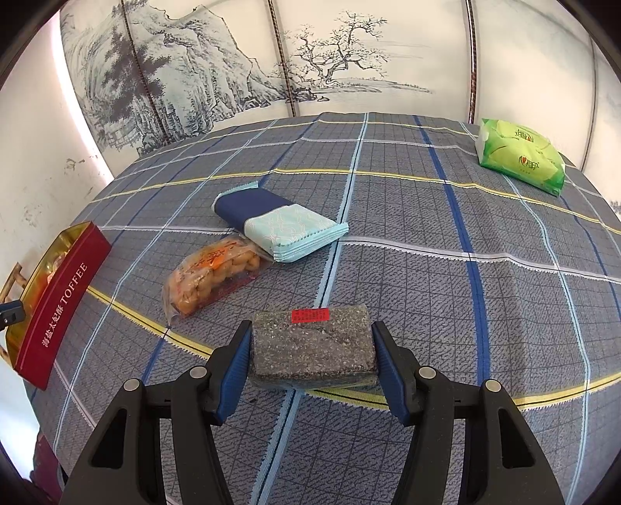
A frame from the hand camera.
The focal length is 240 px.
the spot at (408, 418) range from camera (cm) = 5.8
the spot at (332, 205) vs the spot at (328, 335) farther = spot at (332, 205)
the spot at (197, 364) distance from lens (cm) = 13.2
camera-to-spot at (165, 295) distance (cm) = 15.6
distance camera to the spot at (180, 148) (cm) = 51.5
